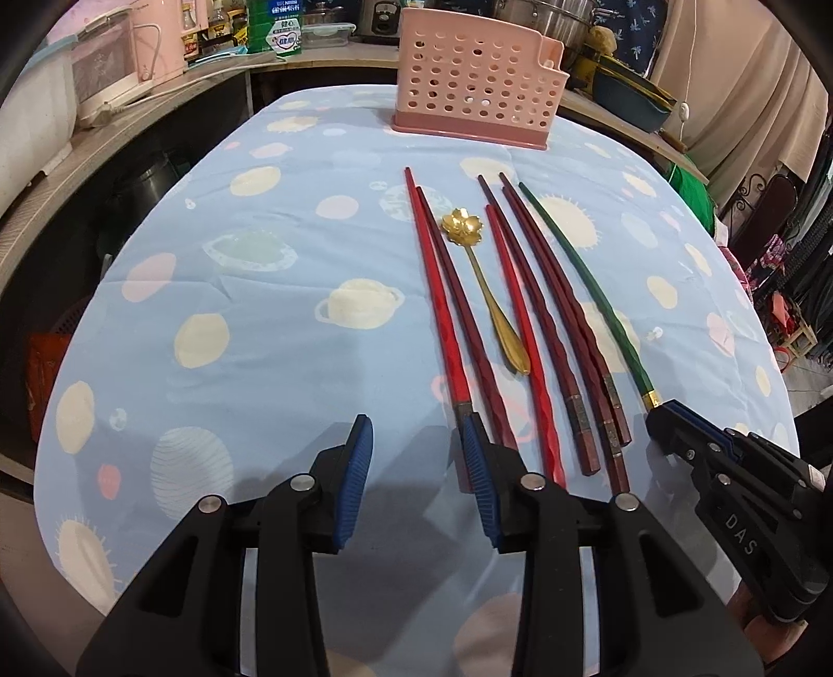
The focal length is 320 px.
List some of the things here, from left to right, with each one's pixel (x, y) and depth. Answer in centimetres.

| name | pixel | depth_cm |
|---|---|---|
| red chopstick | [459, 391] | 14.1 |
| gold flower spoon | [463, 229] | 19.5 |
| dark red chopstick | [495, 412] | 13.7 |
| red chopstick | [550, 450] | 12.8 |
| dark red chopstick | [589, 463] | 12.5 |
| dark red chopstick | [616, 469] | 12.4 |

